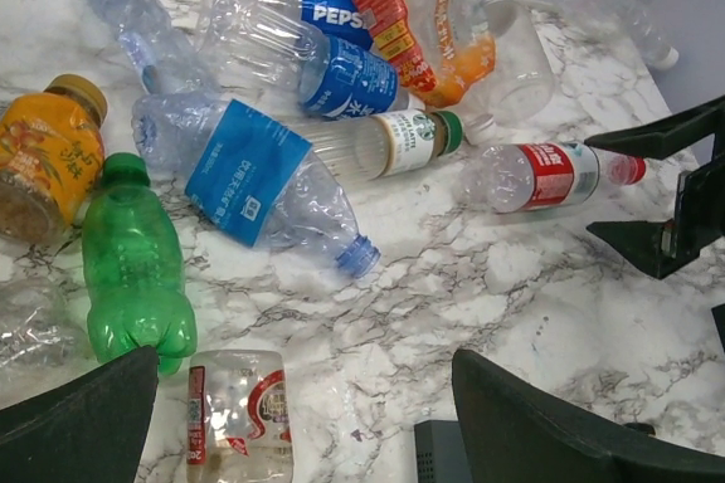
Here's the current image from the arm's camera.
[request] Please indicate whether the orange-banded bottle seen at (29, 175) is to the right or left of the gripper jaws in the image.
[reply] Left
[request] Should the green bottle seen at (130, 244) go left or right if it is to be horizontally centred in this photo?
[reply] Right
